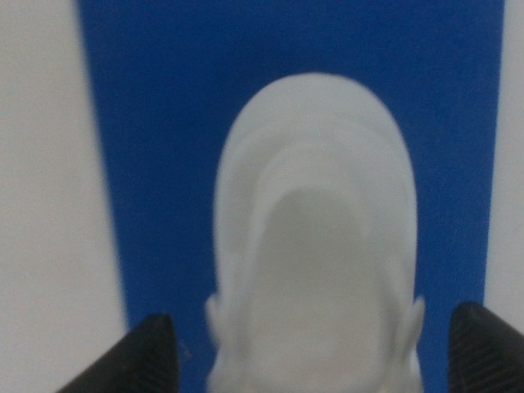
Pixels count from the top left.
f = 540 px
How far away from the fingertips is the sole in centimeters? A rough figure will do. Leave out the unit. 5
